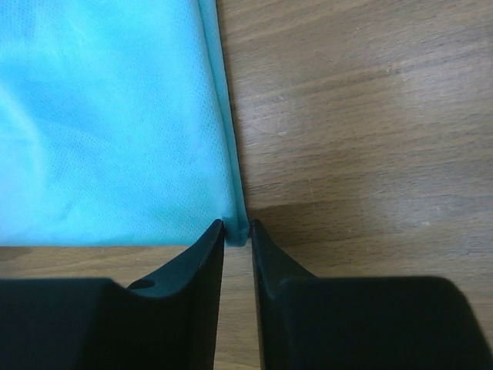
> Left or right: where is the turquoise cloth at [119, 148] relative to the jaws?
left
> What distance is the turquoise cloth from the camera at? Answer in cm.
16.0cm
